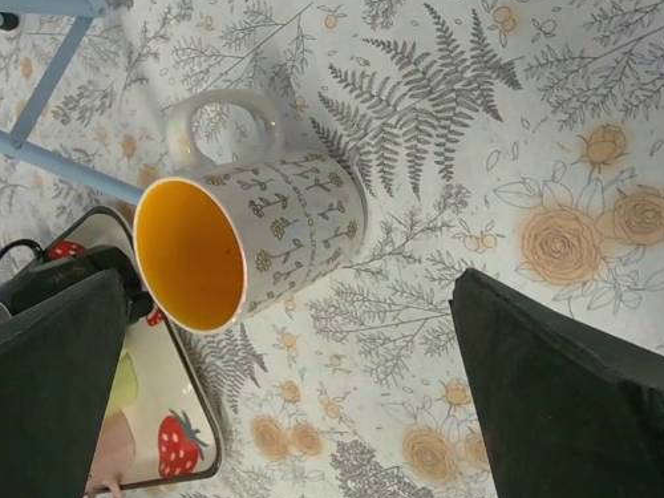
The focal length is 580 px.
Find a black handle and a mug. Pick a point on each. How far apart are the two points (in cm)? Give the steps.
Black handle: at (29, 245), depth ≈ 59.9 cm
Mug: at (249, 226), depth ≈ 28.4 cm
Difference across the image ≈ 25.4 cm
Depth difference = 59.9 - 28.4 = 31.5 cm
Distance = √(difference across the image² + depth difference²) = √(25.4² + 31.5²) = 40.5 cm
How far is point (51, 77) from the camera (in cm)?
40.7
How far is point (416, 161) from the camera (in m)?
0.342
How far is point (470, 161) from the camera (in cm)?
32.2
